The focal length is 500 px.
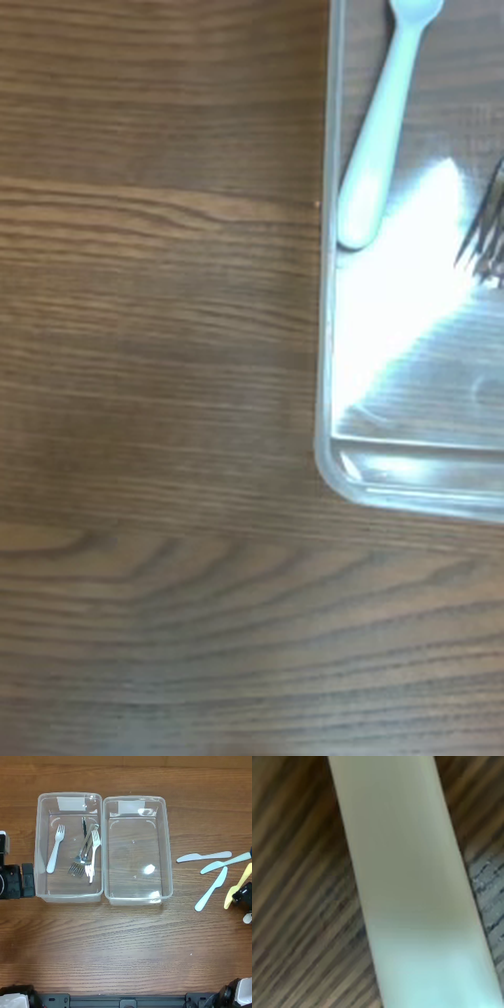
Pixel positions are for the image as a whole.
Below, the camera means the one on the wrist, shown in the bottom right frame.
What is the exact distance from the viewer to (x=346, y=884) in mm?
83

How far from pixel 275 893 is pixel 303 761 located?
0.025 meters

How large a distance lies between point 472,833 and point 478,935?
1.8cm

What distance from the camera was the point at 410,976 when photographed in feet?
0.287

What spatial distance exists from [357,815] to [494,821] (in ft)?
0.068

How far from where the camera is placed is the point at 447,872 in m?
0.078

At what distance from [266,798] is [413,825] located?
0.022m

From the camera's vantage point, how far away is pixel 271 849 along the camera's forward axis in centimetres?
8.0

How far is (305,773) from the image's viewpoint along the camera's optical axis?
7.2 cm

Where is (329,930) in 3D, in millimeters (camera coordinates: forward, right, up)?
(89, -8, -8)

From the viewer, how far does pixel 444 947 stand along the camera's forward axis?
0.084m

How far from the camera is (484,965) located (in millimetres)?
87

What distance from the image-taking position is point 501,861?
0.079 m

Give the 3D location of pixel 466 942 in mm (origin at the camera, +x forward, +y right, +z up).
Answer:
(83, 15, -10)

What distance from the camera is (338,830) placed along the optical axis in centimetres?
7.7

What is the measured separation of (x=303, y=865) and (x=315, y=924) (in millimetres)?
12

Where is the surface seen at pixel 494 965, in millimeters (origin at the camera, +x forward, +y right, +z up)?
(93, 22, -15)
